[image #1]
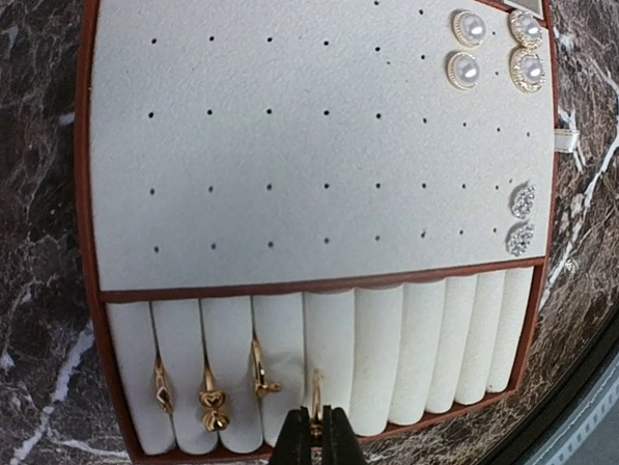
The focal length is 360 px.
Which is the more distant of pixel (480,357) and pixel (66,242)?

Pixel (480,357)

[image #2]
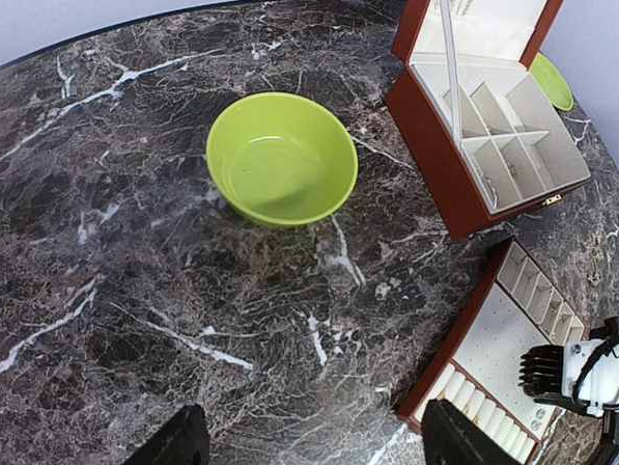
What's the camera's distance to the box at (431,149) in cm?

32.3 cm

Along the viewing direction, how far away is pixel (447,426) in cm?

7.3 cm

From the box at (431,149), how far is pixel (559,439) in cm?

35.5 cm

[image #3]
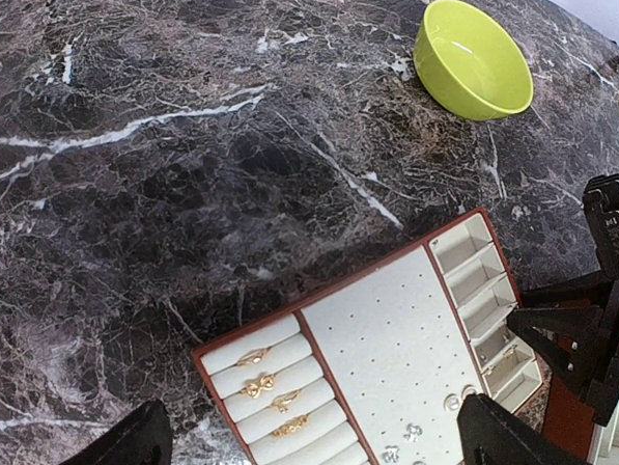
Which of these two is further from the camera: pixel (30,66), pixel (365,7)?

Pixel (365,7)

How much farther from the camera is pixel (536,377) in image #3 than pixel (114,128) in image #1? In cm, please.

14.8 cm

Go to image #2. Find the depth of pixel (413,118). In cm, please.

33.5 cm

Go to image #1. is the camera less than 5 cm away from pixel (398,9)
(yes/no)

No

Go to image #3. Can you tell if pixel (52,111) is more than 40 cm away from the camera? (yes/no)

No

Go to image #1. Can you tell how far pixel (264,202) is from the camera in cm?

8.7 cm

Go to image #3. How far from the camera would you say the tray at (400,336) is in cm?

19.8 cm

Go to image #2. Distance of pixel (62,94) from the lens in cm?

27.7 cm

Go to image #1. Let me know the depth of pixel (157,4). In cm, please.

7.0 cm

